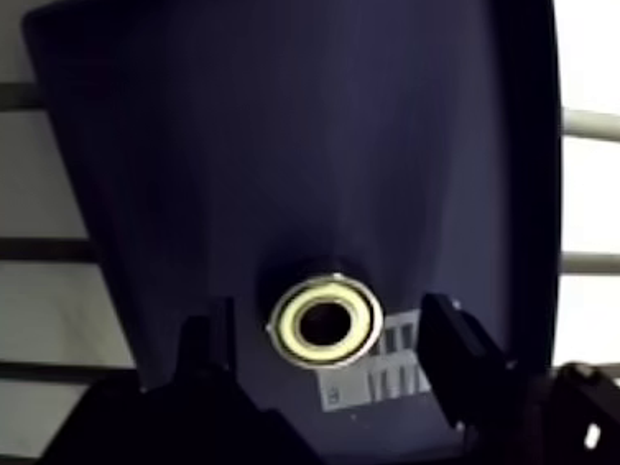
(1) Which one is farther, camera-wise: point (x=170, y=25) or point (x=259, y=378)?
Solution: point (x=259, y=378)
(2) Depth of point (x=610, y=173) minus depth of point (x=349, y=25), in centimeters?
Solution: approximately 3.6 cm
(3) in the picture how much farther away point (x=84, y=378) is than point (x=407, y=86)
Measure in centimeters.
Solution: approximately 4.1 cm
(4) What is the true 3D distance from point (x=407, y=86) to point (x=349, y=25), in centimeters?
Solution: approximately 2.3 cm
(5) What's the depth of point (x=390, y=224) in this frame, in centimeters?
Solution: approximately 18.8 cm
